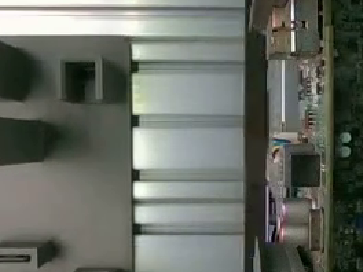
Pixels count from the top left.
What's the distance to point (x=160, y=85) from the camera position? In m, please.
Maybe 0.407 metres.
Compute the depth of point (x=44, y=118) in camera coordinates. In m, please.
About 0.413 metres from the camera.
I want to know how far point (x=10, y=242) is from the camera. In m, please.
I'd estimate 0.411 metres.
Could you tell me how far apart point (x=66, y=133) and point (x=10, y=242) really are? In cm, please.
I get 8.8 centimetres.
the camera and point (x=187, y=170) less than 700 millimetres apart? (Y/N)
Y
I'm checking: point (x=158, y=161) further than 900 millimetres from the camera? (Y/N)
N
